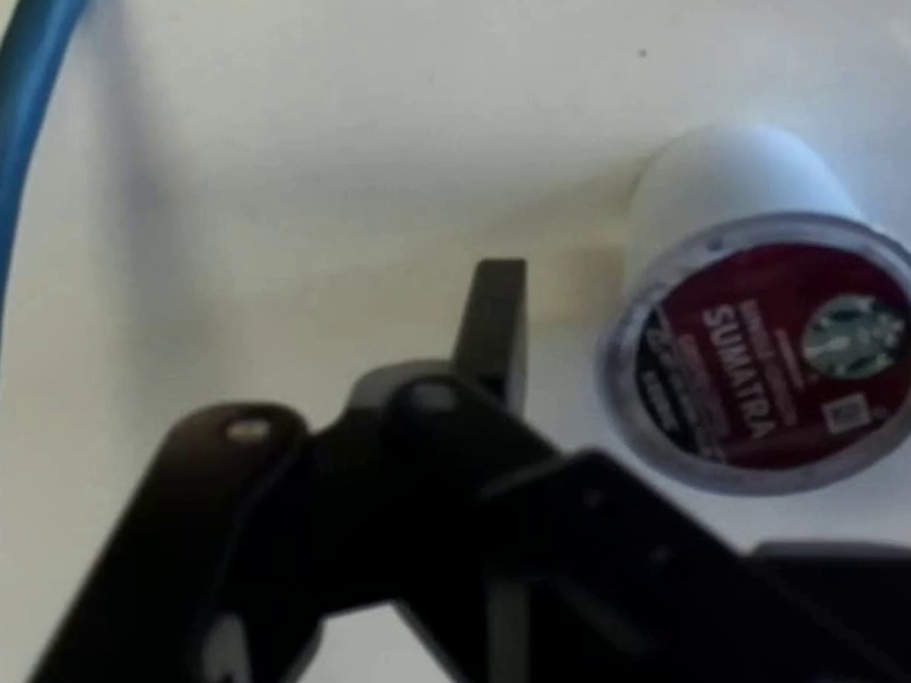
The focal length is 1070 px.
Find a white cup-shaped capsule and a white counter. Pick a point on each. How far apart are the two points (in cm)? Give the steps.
White cup-shaped capsule: pixel (774, 314), depth ≈ 15.1 cm
White counter: pixel (373, 152), depth ≈ 18.9 cm
Gap in the image plane ≈ 6.9 cm
Depth gap = 18.9 − 15.1 = 3.8 cm
Distance = √(gap in the image plane² + depth gap²) = √(6.9² + 3.8²) = 7.9 cm
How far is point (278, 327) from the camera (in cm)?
20.6
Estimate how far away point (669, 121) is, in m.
0.187
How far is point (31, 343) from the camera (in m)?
0.207
